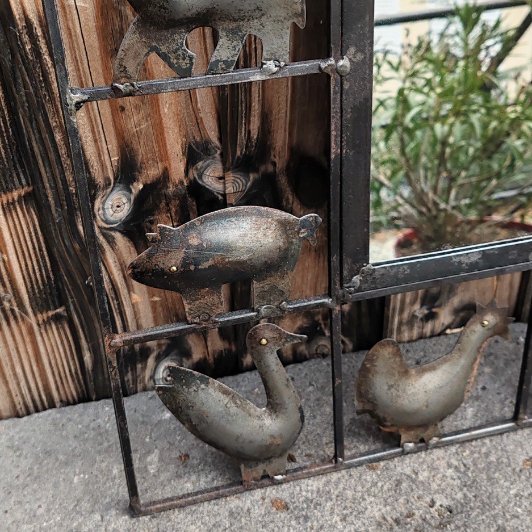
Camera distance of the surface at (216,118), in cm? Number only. 56.2
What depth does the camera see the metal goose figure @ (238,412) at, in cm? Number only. 56.8
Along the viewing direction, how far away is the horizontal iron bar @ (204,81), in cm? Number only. 49.2
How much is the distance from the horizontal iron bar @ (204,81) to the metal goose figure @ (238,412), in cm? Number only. 19.8
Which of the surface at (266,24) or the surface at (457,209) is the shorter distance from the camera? surface at (266,24)
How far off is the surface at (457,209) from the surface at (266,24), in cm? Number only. 34.6
